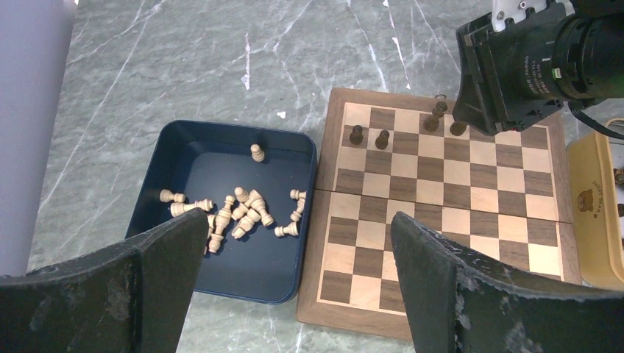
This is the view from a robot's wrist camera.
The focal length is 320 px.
Input: depth from camera for the yellow tray seen at (600, 213)
Tell me briefly.
Output: About 13.2 in.
Input: Say whether the blue tray seen at (213, 165) sits closer to the lens than the board seen at (441, 213) does.
Output: No.
Input: Now find how far the spot at (101, 195) is from the yellow tray seen at (600, 213). Tell me briefly.
Output: It's about 23.0 in.
Input: At what distance from the camera does the spot at (101, 195) appear? Tell me briefly.
Output: Roughly 16.1 in from the viewpoint.
Input: Estimate how far from the lens the spot at (57, 182) is. Tell me briefly.
Output: 16.4 in, roughly.
Input: The blue tray seen at (213, 165) from the board seen at (441, 213), distance? Tell me briefly.
Output: Just about 11.2 in.
Input: camera to the spot at (357, 254) longer than camera to the spot at (393, 33)?
Output: No.
Input: What is the depth value of the spot at (85, 318)? Tell me briefly.
Output: Its depth is about 2.7 in.
